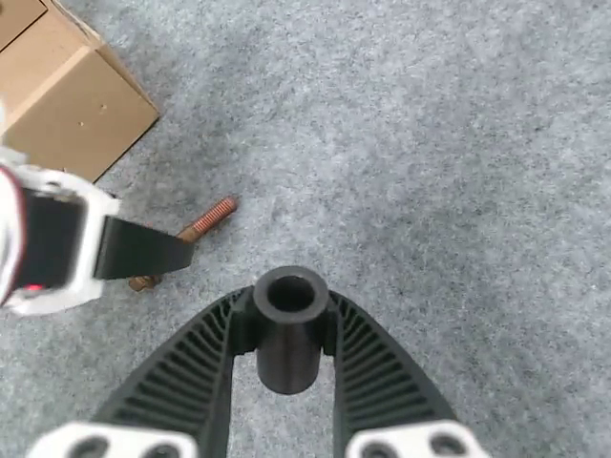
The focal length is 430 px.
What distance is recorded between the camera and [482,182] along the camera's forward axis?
225 mm

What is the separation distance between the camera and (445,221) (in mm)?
223

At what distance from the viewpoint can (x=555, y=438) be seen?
0.181 meters

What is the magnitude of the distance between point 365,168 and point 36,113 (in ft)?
0.597

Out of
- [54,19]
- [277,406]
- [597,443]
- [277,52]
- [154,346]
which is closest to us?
[597,443]

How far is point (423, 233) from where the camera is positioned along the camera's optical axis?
224 millimetres

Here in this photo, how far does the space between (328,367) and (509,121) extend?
161 mm

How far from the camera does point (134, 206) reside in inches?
10.85

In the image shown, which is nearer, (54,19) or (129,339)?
(129,339)

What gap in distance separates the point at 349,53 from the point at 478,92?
8.4cm

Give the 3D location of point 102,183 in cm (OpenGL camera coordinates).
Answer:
(-14.2, 3.1, -29.0)

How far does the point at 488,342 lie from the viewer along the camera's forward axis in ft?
0.654

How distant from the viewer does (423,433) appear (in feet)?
0.248

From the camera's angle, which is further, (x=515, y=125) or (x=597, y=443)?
(x=515, y=125)

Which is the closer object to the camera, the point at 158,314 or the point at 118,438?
the point at 118,438

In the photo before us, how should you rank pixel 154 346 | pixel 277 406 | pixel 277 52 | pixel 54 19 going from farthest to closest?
1. pixel 54 19
2. pixel 277 52
3. pixel 154 346
4. pixel 277 406

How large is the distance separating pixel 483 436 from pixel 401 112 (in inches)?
6.77

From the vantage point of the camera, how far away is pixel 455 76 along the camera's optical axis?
0.820ft

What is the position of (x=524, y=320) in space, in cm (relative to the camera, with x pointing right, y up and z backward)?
(9.7, -4.2, -19.9)

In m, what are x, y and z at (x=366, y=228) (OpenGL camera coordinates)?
(0.028, 0.000, -0.232)

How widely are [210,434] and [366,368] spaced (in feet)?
0.117

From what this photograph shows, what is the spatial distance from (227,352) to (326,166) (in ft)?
0.535

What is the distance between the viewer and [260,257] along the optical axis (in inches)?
9.53
